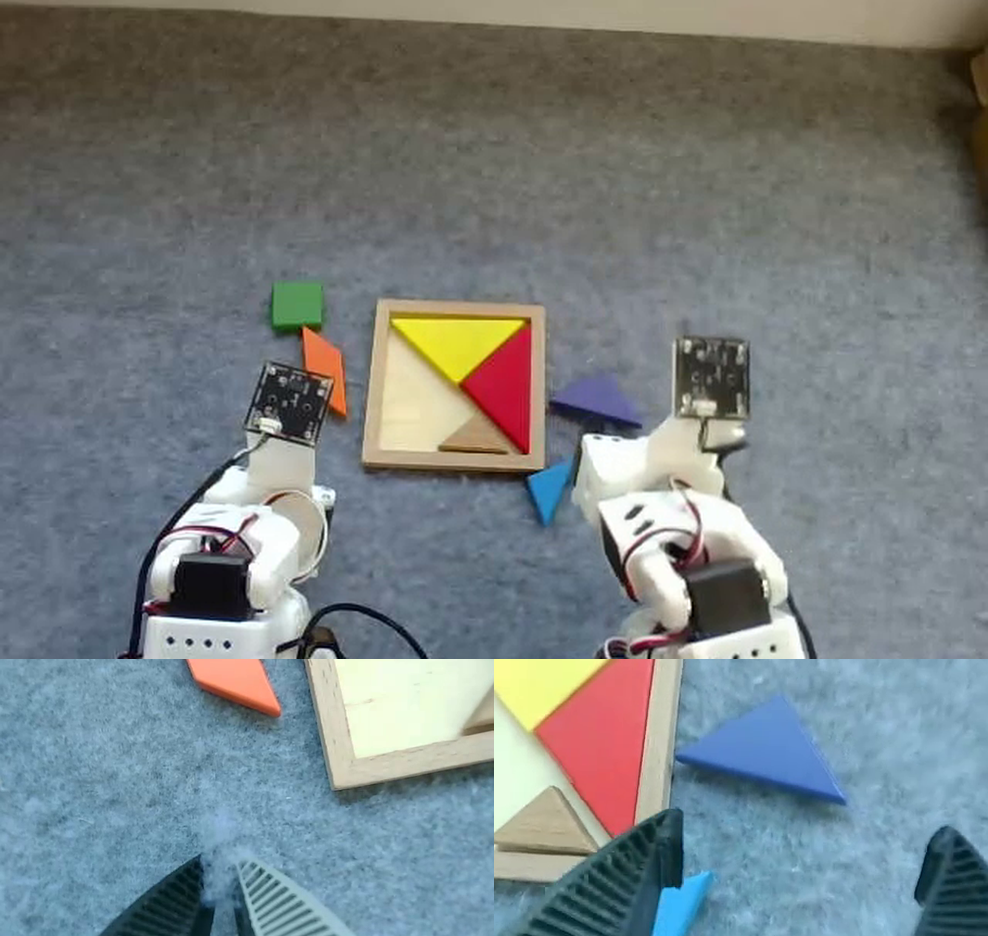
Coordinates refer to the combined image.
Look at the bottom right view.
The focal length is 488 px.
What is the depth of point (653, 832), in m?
0.116
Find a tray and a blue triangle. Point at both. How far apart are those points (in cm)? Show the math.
Tray: pixel (669, 686), depth ≈ 19.8 cm
Blue triangle: pixel (765, 750), depth ≈ 17.9 cm
Offset in the image plane ≈ 4.5 cm
Depth offset = 19.8 − 17.9 = 1.9 cm
Distance = √(offset in the image plane² + depth offset²) = √(4.5² + 1.9²) = 4.9 cm
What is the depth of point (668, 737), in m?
0.191
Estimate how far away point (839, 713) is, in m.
0.188
